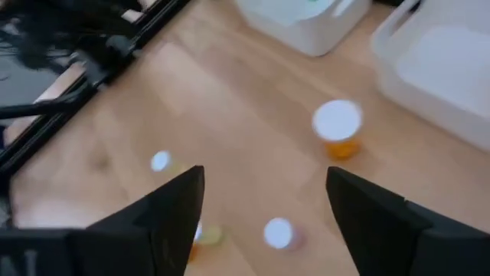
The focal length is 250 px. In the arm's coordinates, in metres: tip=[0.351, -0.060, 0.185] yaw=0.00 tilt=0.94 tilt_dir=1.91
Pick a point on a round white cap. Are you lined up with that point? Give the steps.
Round white cap: at (338, 117)
Going straight down, the gripper lands at: (328, 234)
Error right in the picture ≈ 0.034 m
Error up in the picture ≈ 0.098 m
Picture right, in the arm's axes = (cos(yaw), sin(yaw)) = (cos(0.00), sin(0.00)) = (1.000, 0.000)
Picture up, in the arm's axes = (-sin(yaw), cos(yaw)) = (0.000, 1.000)
Move = error right × picture right + error up × picture up = 0.034 × (1.000, 0.000) + 0.098 × (0.000, 1.000) = (0.034, 0.098) m
New position = tip + move = (0.351, -0.060) + (0.034, 0.098) = (0.385, 0.038) m
Distance to move = √(0.034² + 0.098²) = 0.104 m
Lined up (within 0.02 m)? 0.104 ≥ 0.02, so no
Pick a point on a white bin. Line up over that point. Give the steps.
White bin: at (432, 53)
Going straight down, the gripper lands at: (328, 234)
Error right in the picture ≈ 0.156 m
Error up in the picture ≈ 0.197 m
Picture right, in the arm's axes = (cos(yaw), sin(yaw)) = (cos(0.00), sin(0.00)) = (1.000, 0.000)
Picture up, in the arm's axes = (-sin(yaw), cos(yaw)) = (0.000, 1.000)
Move = error right × picture right + error up × picture up = 0.156 × (1.000, 0.000) + 0.197 × (0.000, 1.000) = (0.156, 0.197) m
New position = tip + move = (0.351, -0.060) + (0.156, 0.197) = (0.507, 0.137) m
Distance to move = √(0.156² + 0.197²) = 0.251 m
Lined up already (within 0.02 m)? 0.251 ≥ 0.02, so no
